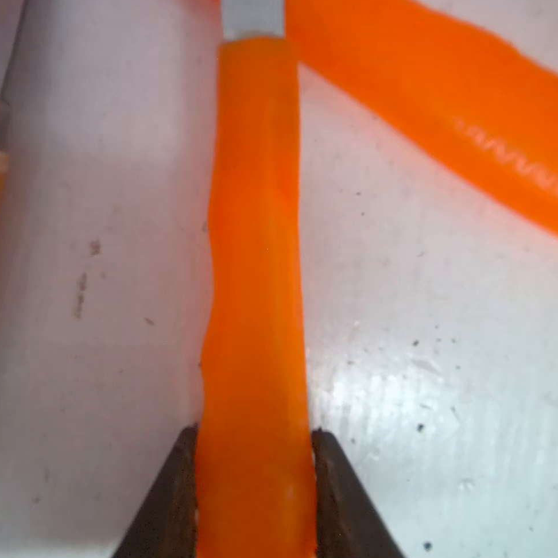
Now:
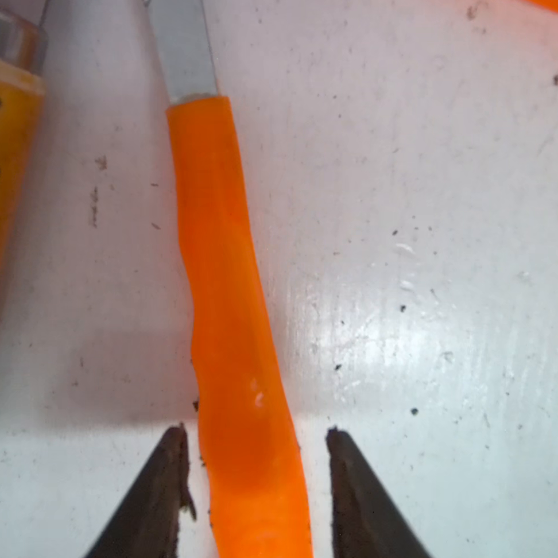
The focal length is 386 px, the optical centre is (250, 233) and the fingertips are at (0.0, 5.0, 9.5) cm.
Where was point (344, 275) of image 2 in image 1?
[357, 388]
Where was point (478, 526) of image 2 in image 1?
out of view
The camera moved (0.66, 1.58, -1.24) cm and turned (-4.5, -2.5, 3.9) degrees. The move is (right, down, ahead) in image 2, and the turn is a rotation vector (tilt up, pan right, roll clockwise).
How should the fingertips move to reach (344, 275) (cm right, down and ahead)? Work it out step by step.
Match in image 1: (357, 388)
Lens distortion: small, but non-square pixels can throw off triangulation
Estimated depth: about 11.2 cm
Right of the camera = (x - centre x) * depth / focal length = (344 - 250) * 11.2 / 386 = 2.7 cm
Down from the camera = (y - centre y) * depth / focal length = (275 - 233) * 11.2 / 386 = 1.2 cm
Offset = (right, down, depth) - fingertips = (2.7, 1.2, 11.2) - (0.0, 5.0, 9.5) = (2.7, -3.8, 1.7) cm
Between the fingers? no
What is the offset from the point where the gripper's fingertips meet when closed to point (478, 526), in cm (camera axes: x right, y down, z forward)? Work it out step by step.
Match in image 1: out of view, so can't triangulate
Estimated depth: about 13.4 cm
Right of the camera: about 7.9 cm
Down from the camera: about 9.6 cm
Offset = (right, down, depth) - fingertips = (7.9, 9.6, 13.4) - (0.0, 5.0, 9.5) = (7.9, 4.6, 3.9) cm
Between the fingers? no
